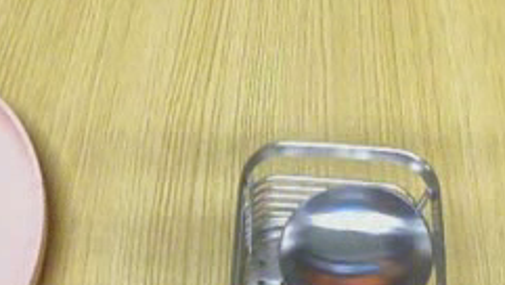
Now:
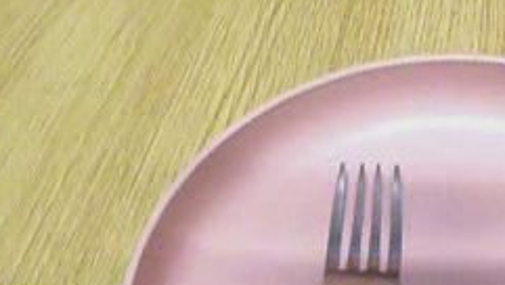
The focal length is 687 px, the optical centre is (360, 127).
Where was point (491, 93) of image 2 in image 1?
out of view
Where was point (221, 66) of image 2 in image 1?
out of view
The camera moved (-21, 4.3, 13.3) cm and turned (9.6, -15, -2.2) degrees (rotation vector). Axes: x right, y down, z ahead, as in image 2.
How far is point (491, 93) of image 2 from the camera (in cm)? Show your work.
In image 1: out of view, so can't triangulate
Depth by eye ~ 26.9 cm
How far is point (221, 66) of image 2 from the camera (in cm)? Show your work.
In image 1: out of view, so can't triangulate
Depth by eye ~ 31.7 cm
